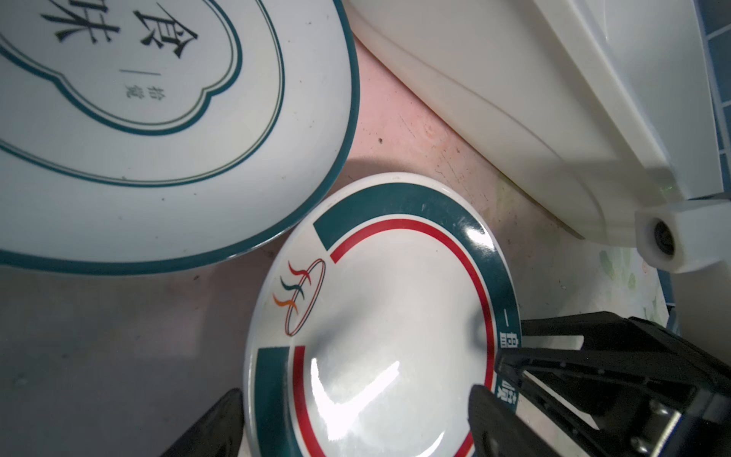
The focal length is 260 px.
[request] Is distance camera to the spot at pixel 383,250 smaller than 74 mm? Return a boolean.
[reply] false
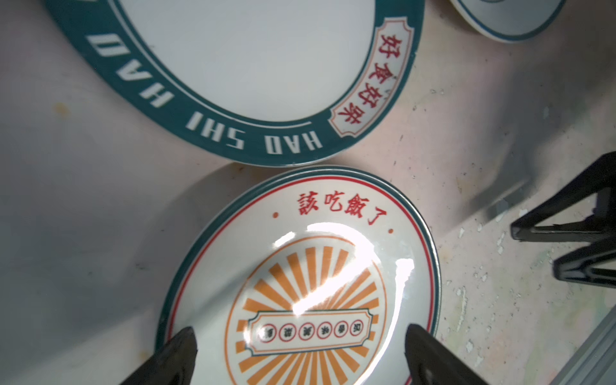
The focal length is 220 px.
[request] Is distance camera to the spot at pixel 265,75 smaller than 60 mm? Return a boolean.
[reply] false
